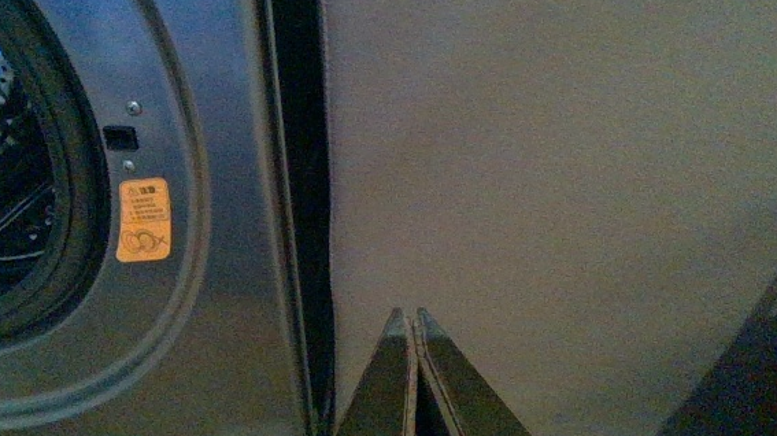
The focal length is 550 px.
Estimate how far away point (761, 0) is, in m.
0.268
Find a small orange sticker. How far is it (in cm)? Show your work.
Position in the image: (145, 200)
Edge pixels: (121, 220), (170, 220)
Size in pixels = 170 − 121 = 49 px
Physical size ≈ 3.3 cm
Depth = focal length × physical size ÷ size in pixels = 550 × 3.3 ÷ 49 = 37.0 cm
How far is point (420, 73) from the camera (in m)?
0.299
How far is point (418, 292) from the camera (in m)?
0.385
